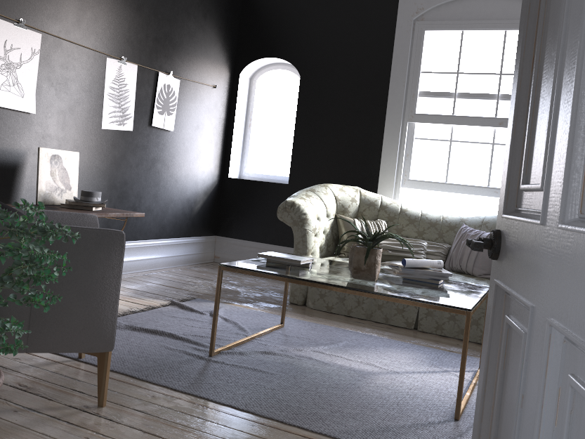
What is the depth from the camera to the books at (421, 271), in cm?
399.1
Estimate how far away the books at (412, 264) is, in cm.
401.3
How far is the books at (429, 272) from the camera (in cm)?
398.6
